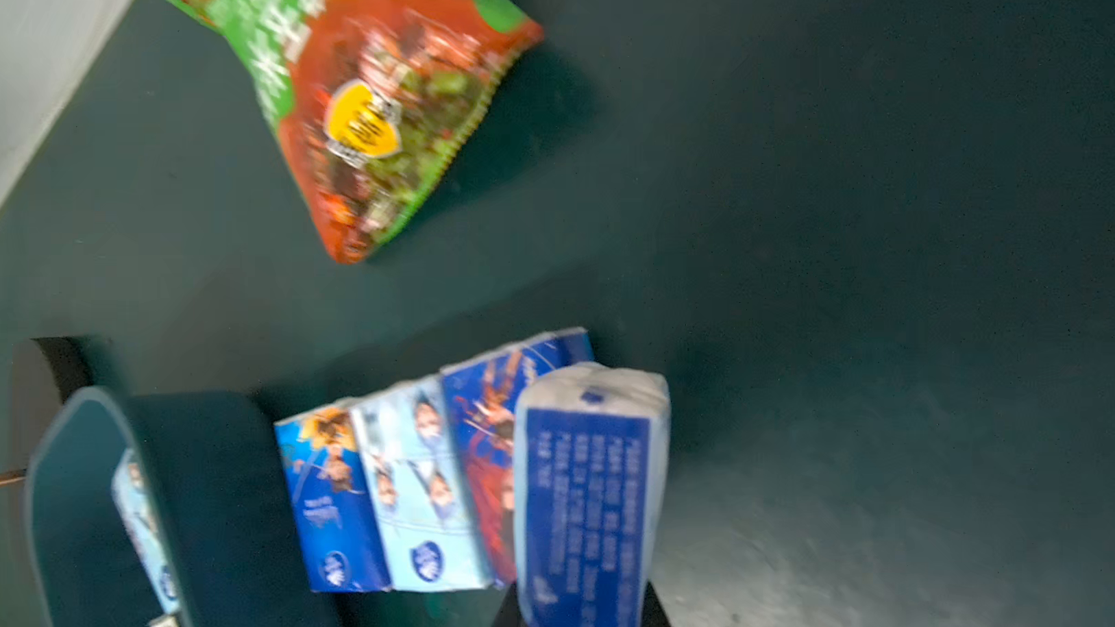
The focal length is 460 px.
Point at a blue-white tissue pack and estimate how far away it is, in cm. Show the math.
Position in the image: (593, 414)
Endpoints: (517, 565), (648, 569)
Size in the image = sqrt((648 - 517)^2 + (569 - 565)^2) = 131 px
True size: about 2.0 cm
Distance from the camera = focal length * true size / size in the image = 460 * 2.0 / 131 = 7.0 cm
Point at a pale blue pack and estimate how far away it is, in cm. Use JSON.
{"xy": [406, 449], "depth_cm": 17.5}
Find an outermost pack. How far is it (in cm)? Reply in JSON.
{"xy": [379, 40], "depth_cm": 15.2}
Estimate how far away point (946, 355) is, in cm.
12.2
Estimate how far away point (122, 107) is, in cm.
32.4
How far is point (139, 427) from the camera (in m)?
0.20
